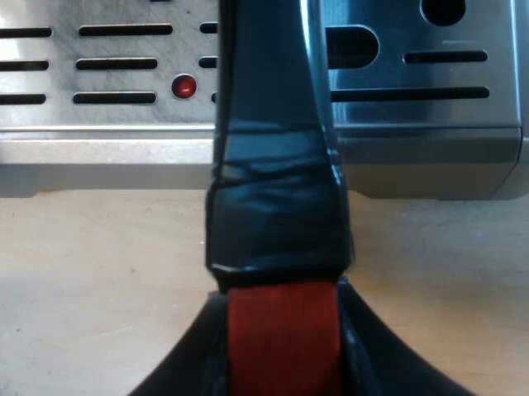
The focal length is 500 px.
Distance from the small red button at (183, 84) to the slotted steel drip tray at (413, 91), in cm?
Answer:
About 9.8 centimeters
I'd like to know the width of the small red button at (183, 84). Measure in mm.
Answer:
About 10 millimeters
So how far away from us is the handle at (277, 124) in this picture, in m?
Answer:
About 0.096 meters
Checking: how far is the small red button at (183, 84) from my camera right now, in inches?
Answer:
About 8.7 inches
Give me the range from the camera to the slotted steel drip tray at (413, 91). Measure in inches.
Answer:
About 8.3 inches
